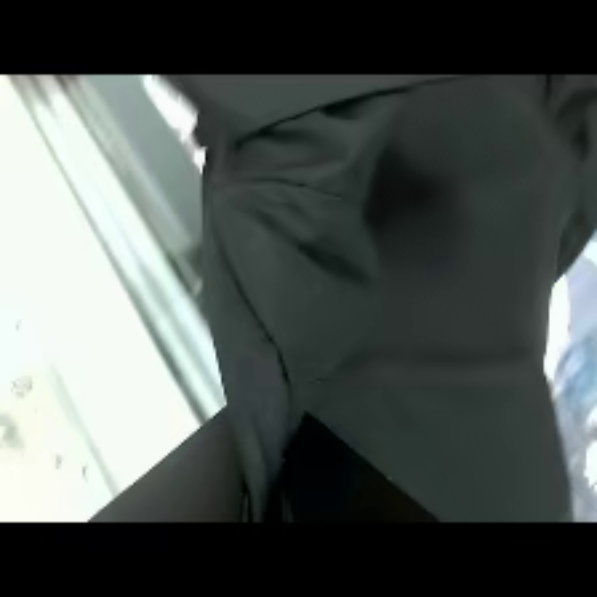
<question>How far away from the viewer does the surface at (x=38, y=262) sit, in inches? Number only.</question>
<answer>21.1</answer>
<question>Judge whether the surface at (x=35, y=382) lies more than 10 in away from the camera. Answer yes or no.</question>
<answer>Yes.</answer>
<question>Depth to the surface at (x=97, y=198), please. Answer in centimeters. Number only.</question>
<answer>53.7</answer>
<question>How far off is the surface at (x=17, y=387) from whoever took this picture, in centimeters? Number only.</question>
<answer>51.2</answer>
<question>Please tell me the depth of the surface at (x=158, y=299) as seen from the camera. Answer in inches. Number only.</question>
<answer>19.4</answer>
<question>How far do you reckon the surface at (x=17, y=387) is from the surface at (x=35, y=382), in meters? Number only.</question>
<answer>0.019</answer>
